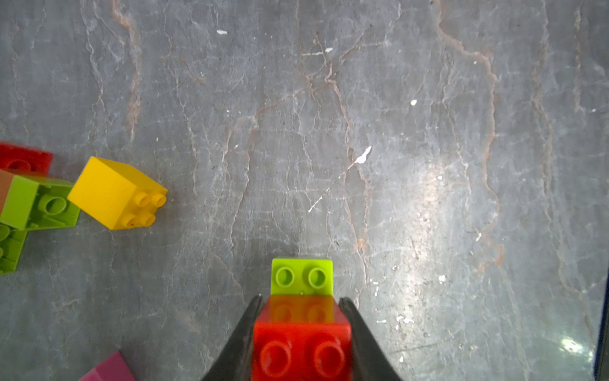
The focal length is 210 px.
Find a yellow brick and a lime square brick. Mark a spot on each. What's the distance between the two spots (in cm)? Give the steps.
Yellow brick: pixel (121, 197), depth ≈ 14.2 cm
Lime square brick: pixel (299, 275), depth ≈ 10.7 cm
Difference in the image plane ≈ 12.4 cm
Depth difference = 14.2 − 10.7 = 3.5 cm
Straight-line distance = √(difference in the image plane² + depth difference²) = √(12.4² + 3.5²) = 12.9 cm
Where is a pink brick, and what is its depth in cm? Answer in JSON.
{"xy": [111, 365], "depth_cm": 15.8}
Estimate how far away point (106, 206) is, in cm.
14.2
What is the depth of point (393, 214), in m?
0.16
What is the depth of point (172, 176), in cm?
17.4
